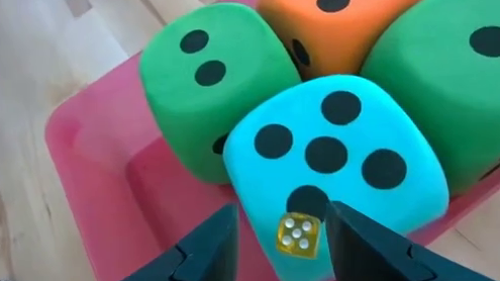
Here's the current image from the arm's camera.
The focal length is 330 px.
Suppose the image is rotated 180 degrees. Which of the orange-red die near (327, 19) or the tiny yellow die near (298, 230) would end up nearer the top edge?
the tiny yellow die
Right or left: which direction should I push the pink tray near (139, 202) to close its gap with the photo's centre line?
right
